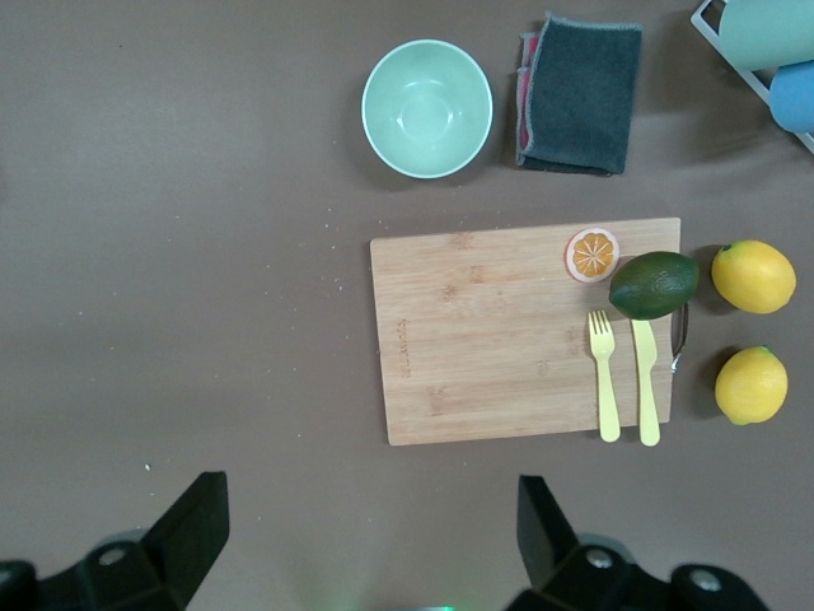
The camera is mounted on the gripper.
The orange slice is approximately 2 inches in width.
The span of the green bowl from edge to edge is 5 inches.
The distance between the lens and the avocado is 19 inches.
